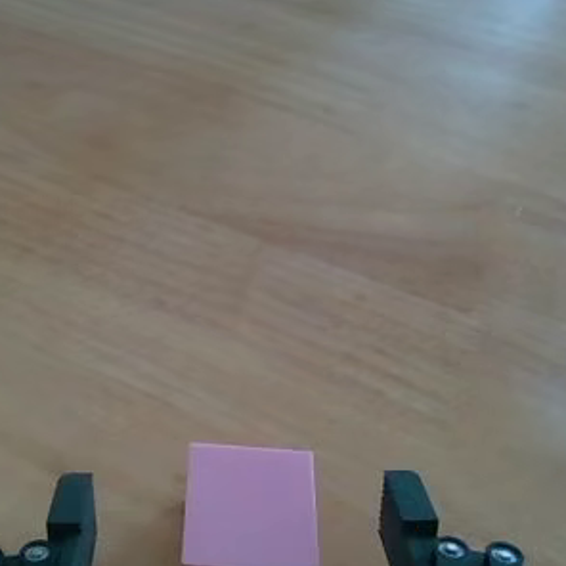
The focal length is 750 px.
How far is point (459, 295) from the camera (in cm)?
25.6
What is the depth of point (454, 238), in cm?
27.4
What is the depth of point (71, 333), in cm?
23.7
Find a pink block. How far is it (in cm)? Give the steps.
Pixel: (249, 559)
Opposite edges: (184, 526), (316, 536)
Span in pixels = sqrt((316 - 184)^2 + (536 - 526)^2) = 132 px
Actual span ≈ 2.9 cm
Distance from the camera = focal length * actual span / span in pixels = 750 * 2.9 / 132 = 16.5 cm
